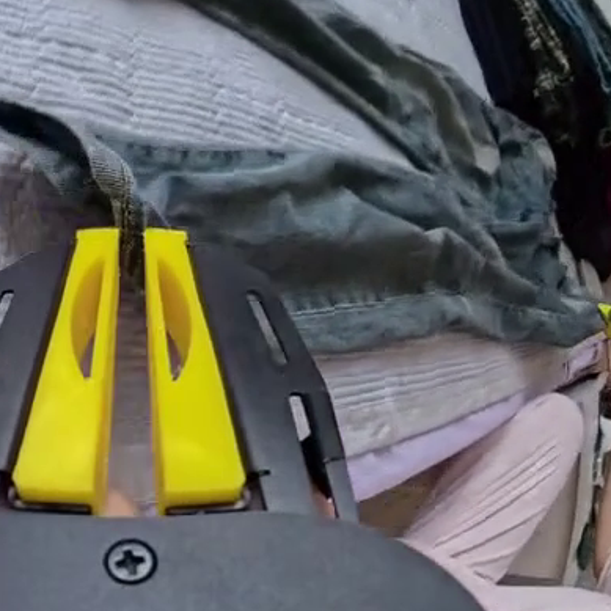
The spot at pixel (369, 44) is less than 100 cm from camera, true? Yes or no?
Yes.
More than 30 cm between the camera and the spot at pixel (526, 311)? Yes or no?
Yes.
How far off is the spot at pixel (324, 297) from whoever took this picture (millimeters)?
Around 401 mm.
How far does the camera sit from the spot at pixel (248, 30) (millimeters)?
Around 389 mm.
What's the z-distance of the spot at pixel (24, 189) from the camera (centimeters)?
Around 22.5 cm.
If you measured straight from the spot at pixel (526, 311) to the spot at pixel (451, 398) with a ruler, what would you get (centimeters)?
Around 24.9 cm.
